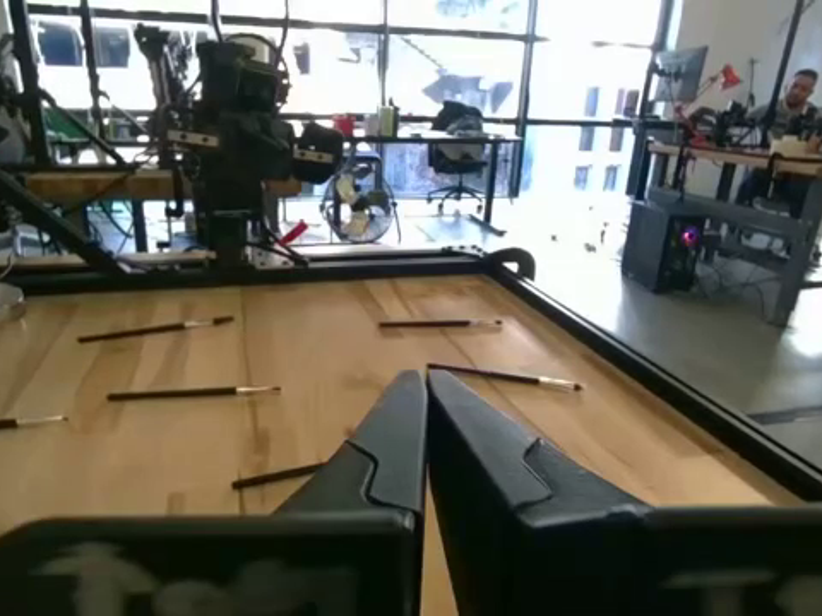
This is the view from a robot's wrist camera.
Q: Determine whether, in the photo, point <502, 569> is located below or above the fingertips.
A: below
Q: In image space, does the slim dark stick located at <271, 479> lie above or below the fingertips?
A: below
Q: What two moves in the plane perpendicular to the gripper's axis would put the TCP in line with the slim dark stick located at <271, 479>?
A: 8.3 centimetres to the left, 18.4 centimetres down
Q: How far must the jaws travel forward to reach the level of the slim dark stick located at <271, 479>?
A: 21.0 centimetres
